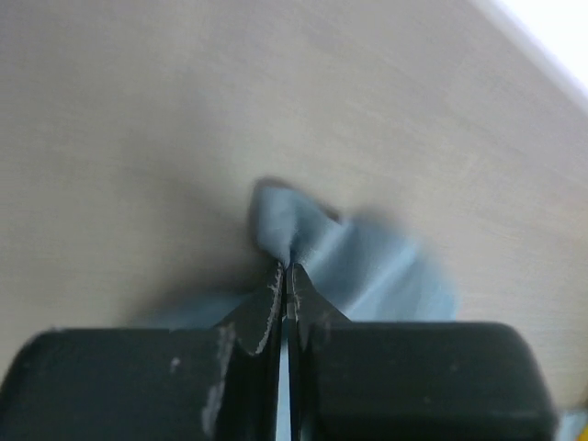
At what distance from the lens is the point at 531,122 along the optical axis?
0.213 meters

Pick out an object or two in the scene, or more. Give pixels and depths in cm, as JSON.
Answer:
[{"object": "blue-grey cloth", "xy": [367, 267], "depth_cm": 17.3}]

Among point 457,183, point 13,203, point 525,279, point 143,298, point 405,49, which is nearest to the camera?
point 13,203

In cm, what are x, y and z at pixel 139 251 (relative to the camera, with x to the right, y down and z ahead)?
(-5.4, 1.0, 12.4)

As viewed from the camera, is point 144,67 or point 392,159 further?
point 392,159

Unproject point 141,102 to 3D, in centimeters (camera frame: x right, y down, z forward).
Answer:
(-4.8, -3.7, 11.2)

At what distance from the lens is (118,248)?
120 millimetres

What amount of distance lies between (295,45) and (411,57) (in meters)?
0.058

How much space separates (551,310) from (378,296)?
0.216 m

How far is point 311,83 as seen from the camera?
0.138 meters

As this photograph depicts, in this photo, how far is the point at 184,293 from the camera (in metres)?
0.137

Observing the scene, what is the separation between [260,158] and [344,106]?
42mm

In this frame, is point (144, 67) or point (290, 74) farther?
point (290, 74)

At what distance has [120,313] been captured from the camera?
0.127 meters

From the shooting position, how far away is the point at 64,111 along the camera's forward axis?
0.338ft

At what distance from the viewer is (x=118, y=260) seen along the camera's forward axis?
0.122 metres

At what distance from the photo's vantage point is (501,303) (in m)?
0.258
